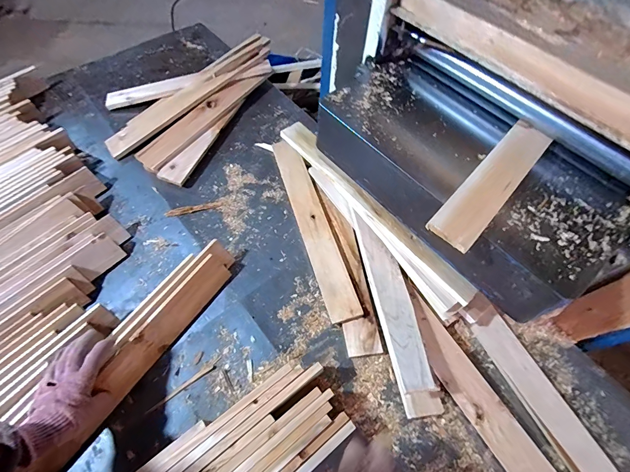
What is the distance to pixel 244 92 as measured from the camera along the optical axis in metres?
0.965

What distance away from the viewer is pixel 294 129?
0.760m

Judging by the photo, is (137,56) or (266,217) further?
(137,56)

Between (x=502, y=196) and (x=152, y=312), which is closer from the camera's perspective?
(x=502, y=196)

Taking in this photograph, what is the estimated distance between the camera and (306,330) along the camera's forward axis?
665mm

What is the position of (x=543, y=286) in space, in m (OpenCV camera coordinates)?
(0.324, 0.072, 0.455)

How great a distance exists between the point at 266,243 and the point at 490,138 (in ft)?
1.663

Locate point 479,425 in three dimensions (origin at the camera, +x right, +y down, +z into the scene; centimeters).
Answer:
(29.2, 33.6, 57.0)

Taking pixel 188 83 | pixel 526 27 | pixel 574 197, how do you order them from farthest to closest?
pixel 188 83 → pixel 574 197 → pixel 526 27

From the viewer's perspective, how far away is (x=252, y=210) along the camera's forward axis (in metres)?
0.807

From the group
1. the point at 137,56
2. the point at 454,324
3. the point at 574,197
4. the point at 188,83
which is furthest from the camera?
the point at 137,56

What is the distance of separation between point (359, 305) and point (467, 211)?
0.295 m

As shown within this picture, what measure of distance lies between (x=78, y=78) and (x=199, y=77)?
1.321ft

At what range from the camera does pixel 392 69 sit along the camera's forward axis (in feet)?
2.214

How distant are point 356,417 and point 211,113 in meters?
0.842

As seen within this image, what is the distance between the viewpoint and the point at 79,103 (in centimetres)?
97.2

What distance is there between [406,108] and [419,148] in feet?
0.336

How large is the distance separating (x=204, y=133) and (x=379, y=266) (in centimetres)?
60.4

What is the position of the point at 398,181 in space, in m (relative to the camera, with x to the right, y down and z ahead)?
(0.151, -0.098, 0.576)

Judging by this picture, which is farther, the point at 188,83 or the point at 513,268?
the point at 188,83

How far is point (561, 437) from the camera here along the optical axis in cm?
57.2

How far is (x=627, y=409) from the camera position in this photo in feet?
1.977

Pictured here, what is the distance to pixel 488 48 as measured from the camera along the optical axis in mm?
515
